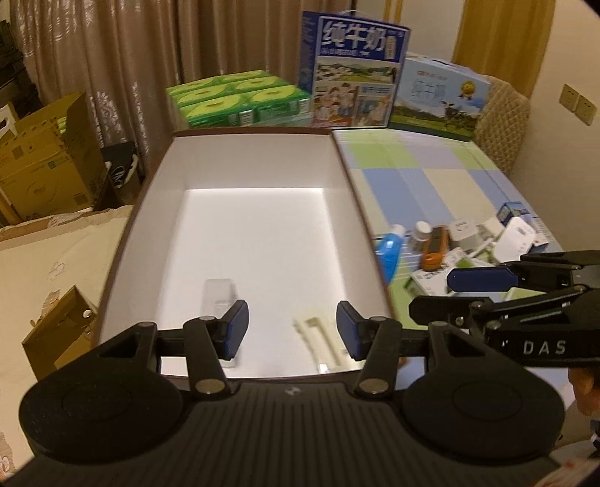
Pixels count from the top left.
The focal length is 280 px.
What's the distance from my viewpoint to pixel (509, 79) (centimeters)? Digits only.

66.3

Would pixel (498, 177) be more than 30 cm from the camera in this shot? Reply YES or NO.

YES.

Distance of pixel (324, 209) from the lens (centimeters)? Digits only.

44.7

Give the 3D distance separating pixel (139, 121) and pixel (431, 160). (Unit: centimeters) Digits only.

149.6

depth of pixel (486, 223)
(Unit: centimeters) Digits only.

42.7

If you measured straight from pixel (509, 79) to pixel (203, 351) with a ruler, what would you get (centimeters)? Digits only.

117.7

